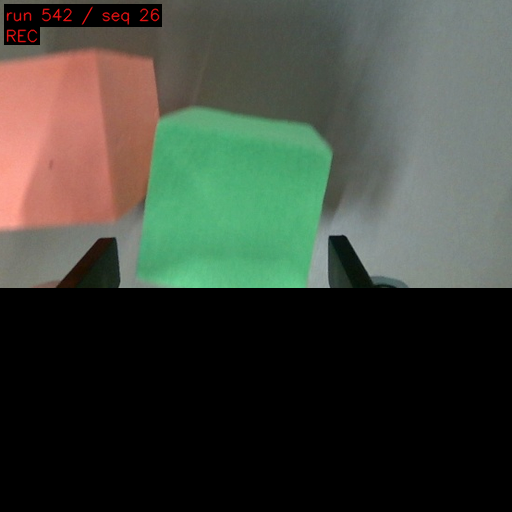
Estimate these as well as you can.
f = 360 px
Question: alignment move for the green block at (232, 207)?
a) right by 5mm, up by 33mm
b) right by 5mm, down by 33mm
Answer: a

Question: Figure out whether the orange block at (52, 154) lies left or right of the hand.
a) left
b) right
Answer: a

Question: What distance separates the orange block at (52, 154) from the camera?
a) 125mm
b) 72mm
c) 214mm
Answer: a

